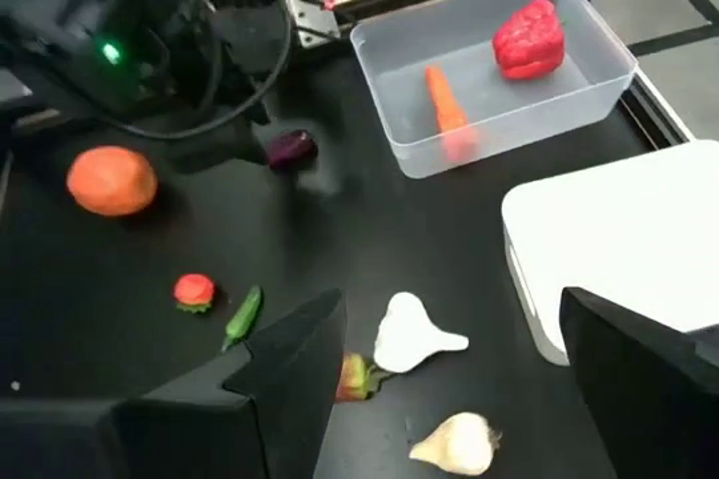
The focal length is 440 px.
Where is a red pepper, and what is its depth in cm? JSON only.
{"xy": [527, 41], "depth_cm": 46.4}
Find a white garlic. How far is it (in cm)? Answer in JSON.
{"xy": [409, 339], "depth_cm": 34.7}
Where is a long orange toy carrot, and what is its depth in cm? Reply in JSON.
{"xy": [460, 141], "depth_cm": 42.0}
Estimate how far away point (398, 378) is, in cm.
37.3
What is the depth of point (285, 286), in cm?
42.4
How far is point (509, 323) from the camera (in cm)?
38.4
